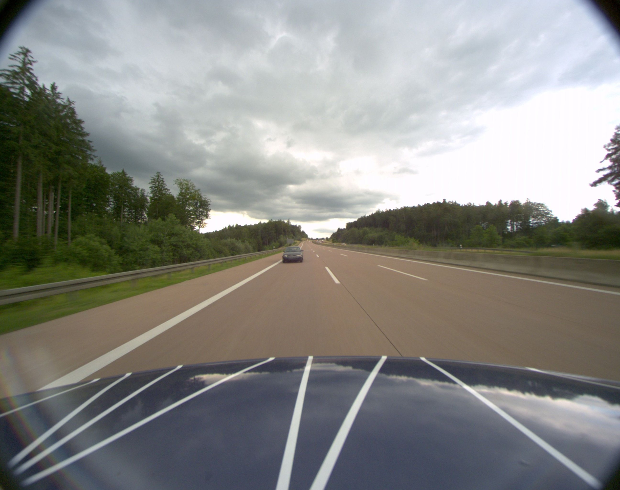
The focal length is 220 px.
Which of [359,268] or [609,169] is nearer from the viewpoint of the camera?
[359,268]

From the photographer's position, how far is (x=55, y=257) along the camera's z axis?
31.3m

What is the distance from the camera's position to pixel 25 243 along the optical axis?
30864mm

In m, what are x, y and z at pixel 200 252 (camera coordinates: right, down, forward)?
(-33.62, 1.56, 66.05)

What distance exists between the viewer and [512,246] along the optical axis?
214ft

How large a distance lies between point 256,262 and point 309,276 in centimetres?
1073

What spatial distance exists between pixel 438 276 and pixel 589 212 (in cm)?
6240

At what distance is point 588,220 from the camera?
143 ft

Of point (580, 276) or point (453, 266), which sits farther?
point (453, 266)

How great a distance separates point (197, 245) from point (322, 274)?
5984cm

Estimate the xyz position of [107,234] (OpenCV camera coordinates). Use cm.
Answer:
(-5140, -322, 5488)

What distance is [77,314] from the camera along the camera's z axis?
5529 millimetres

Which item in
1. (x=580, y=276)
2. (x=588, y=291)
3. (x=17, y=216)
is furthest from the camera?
(x=17, y=216)

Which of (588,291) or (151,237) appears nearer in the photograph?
(588,291)

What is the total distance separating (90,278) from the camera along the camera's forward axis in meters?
10.9

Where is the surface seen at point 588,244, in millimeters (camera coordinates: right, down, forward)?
(54342, -636, 42687)

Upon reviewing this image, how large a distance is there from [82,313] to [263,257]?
71.6ft

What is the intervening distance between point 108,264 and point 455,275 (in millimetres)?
46515

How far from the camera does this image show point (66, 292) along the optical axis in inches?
222

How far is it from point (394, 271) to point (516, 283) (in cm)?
509

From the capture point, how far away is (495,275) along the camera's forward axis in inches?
400

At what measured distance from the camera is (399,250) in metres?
23.0

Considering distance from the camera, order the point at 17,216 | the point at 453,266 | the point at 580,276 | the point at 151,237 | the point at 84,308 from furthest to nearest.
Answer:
the point at 151,237
the point at 17,216
the point at 453,266
the point at 580,276
the point at 84,308
